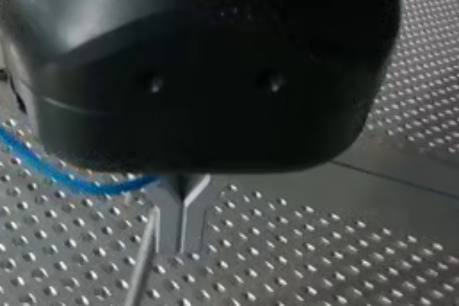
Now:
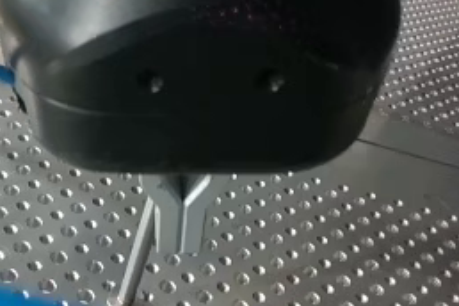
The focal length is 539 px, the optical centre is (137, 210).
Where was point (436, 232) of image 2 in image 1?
[421, 260]
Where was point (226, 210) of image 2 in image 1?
[221, 238]
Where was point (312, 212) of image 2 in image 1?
[300, 241]
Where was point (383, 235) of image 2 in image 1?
[367, 264]
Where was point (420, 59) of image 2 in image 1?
[422, 81]
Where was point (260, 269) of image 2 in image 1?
[249, 296]
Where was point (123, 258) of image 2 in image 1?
[127, 285]
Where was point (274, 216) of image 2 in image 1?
[265, 244]
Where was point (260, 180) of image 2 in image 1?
[254, 208]
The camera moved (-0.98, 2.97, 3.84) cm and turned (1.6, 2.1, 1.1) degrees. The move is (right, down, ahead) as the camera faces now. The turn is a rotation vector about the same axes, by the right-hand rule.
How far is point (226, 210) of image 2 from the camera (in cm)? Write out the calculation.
Match in image 1: (221, 238)
Lens distortion: small
Without the rotation = (221, 238) rotated by (-1.6, -2.1, -1.1) degrees = (202, 252)
Shift in y = 252 - 210 = 42 px
Pixels from centre = 252 - 210 = 42 px
Depth = (focal length * move down - pixels from centre * move ahead) / shift = (539 * 2.97 - 42 * 3.84) / 42 = (1600.83 - 161.28) / 42 = 1439.55 / 42 = 34.3 cm
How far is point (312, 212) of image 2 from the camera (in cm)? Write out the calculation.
Match in image 1: (300, 241)
Lens distortion: small
Without the rotation = (300, 241) rotated by (-1.6, -2.1, -1.1) degrees = (280, 253)
Shift in y = 253 - 212 = 41 px
Pixels from centre = 253 - 210 = 43 px
Depth = (focal length * move down - pixels from centre * move ahead) / shift = (539 * 2.97 - 43 * 3.84) / 41 = (1600.83 - 165.12) / 41 = 1435.71 / 41 = 35.0 cm
